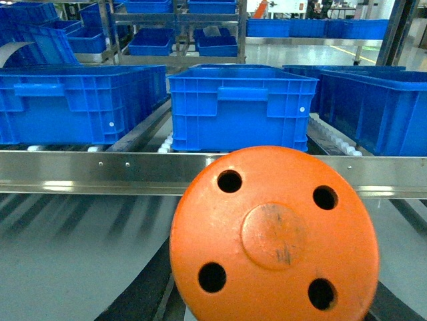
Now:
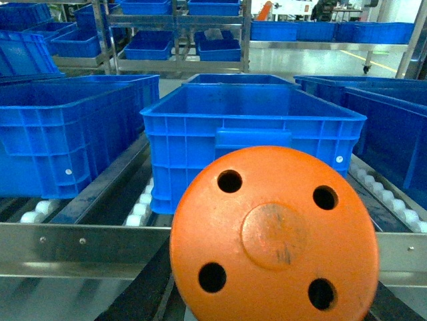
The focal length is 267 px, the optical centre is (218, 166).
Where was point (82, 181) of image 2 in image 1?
[120, 132]
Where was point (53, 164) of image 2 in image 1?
[101, 118]
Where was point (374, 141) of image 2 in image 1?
[339, 109]
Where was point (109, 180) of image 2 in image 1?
[138, 133]
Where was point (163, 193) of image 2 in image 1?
[181, 135]
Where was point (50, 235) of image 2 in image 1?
[105, 160]
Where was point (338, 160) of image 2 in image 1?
[301, 110]
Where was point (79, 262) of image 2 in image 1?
[124, 182]
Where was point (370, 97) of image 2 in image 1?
[336, 75]
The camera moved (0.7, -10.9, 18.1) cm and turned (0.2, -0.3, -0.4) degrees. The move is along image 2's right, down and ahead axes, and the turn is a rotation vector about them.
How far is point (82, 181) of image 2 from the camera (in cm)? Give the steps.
In image 1: (120, 132)
Lens distortion: small
With the camera's turn undone = (120, 132) rotated by (-0.2, 0.3, 0.4) degrees = (122, 132)
Shift in y = 132 - 181 = -49 px
Pixels from centre = 132 - 166 = -34 px
Depth = (focal length · move down - pixels from centre · move ahead) / shift = (267 · (-10.9) - (-34) · 18.1) / (-49) = (-2910.3 - (-615.4)) / (-49) = -2294.9 / (-49) = 46.8 cm
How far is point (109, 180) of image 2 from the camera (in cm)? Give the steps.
In image 1: (138, 133)
Lens distortion: small
With the camera's turn undone = (138, 133) rotated by (-0.2, 0.3, 0.4) degrees = (140, 133)
Shift in y = 133 - 180 = -47 px
Pixels from centre = 133 - 166 = -33 px
Depth = (focal length · move down - pixels from centre · move ahead) / shift = (267 · (-10.9) - (-33) · 18.1) / (-47) = (-2910.3 - (-597.3)) / (-47) = -2313 / (-47) = 49.2 cm
